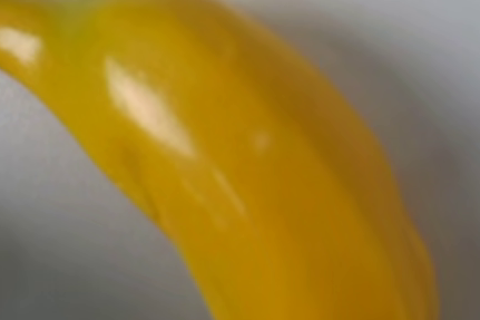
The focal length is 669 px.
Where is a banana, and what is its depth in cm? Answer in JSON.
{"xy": [297, 241], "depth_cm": 8.4}
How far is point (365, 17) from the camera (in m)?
0.112
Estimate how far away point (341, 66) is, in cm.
11.5
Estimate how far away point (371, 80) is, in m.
0.116
